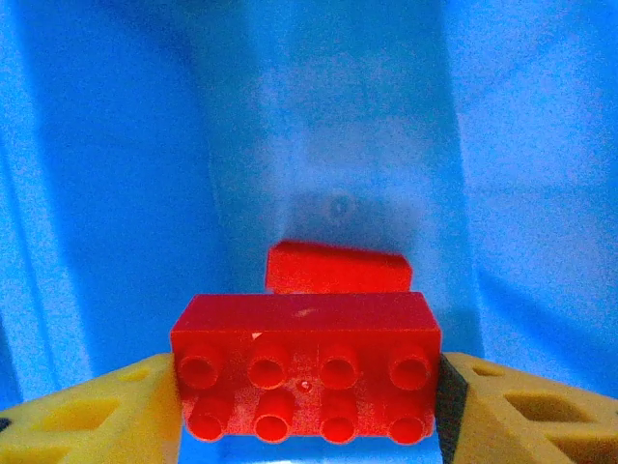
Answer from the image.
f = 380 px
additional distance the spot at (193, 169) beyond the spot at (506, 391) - 110mm
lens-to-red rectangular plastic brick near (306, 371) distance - 87mm
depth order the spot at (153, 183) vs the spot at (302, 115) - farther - The spot at (302, 115)
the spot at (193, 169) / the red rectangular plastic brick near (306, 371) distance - 124mm
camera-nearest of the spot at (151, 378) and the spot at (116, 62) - The spot at (151, 378)
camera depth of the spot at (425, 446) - 151mm
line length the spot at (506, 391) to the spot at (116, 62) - 151mm
